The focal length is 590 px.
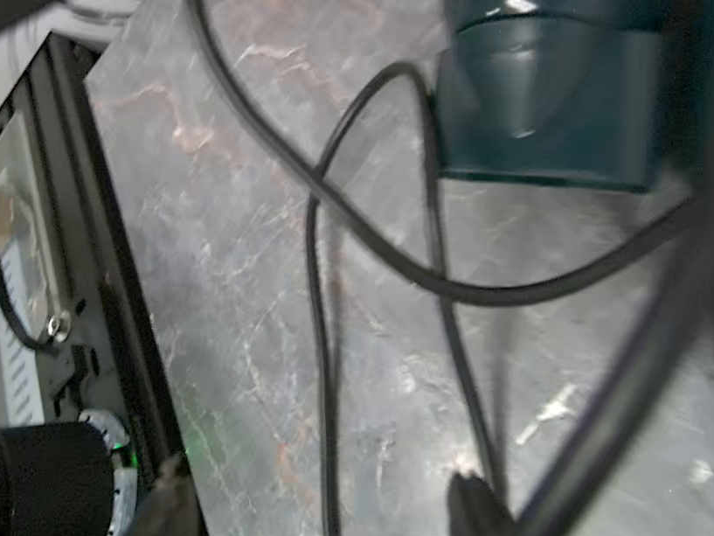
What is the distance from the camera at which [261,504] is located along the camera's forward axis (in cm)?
26.2

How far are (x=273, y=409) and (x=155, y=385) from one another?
3.31 inches

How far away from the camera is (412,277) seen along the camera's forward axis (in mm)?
224

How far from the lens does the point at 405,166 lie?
23.8cm

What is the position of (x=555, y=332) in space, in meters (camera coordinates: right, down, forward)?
(0.064, 0.018, 0.200)

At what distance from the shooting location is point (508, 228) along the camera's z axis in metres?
0.21

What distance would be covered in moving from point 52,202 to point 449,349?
0.31m

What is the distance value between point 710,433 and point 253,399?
173 mm

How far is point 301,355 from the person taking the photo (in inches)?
10.18

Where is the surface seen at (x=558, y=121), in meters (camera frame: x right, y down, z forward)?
(0.055, -0.038, 0.160)

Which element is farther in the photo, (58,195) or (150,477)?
(58,195)

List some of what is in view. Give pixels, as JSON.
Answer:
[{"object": "blurred black cable", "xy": [578, 447]}]

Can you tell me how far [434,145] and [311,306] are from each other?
0.10 meters

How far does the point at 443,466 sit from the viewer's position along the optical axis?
0.22 meters

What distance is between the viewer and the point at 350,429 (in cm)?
24.1

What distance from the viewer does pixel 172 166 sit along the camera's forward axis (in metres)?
0.33

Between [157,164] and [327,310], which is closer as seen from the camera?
[327,310]

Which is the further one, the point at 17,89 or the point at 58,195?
the point at 17,89
